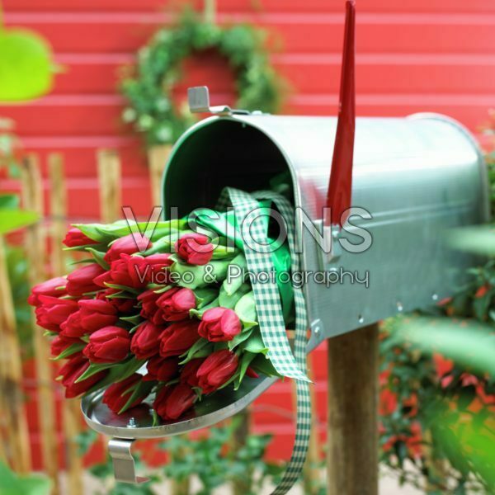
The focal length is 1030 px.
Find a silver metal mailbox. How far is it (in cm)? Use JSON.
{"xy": [386, 186], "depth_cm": 122.7}
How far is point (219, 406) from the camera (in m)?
1.051
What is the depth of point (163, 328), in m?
1.019
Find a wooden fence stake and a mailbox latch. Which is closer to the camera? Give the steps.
Wooden fence stake: pixel (39, 340), depth ≈ 221.9 cm
Mailbox latch: pixel (204, 103), depth ≈ 118.6 cm
Compare the depths: 118.6 < 221.9
Answer: mailbox latch
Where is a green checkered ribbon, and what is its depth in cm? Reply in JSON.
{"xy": [275, 313], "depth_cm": 104.1}
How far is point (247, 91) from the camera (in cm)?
292.7
